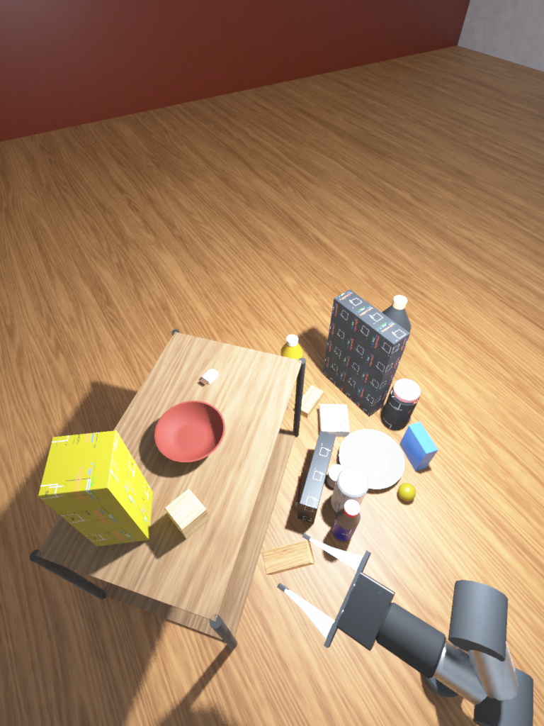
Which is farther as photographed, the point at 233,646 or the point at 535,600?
the point at 535,600

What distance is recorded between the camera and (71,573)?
0.677 metres

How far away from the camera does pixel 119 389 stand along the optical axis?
3.753 feet

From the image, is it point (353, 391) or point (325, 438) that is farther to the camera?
point (353, 391)

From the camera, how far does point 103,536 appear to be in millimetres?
567

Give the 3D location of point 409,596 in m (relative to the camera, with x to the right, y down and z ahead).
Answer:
(0.278, 0.470, 0.817)

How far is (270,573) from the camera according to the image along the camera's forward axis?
0.575 meters

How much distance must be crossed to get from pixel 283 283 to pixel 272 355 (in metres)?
0.660

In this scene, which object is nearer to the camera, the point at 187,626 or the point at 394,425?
the point at 187,626

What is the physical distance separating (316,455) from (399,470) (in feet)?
0.706

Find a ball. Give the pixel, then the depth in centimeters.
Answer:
[406,491], 91.5 centimeters

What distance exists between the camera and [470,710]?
2.316 feet

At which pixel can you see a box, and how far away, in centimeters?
(363, 351), 96.1 centimeters

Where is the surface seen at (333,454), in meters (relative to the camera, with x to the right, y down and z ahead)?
(0.153, 0.230, 1.015)

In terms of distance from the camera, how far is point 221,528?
61.2 centimetres

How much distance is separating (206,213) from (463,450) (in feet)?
4.411

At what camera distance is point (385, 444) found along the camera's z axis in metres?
1.017

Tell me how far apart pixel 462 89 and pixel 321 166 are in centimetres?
148.7

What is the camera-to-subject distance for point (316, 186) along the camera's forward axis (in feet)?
6.144
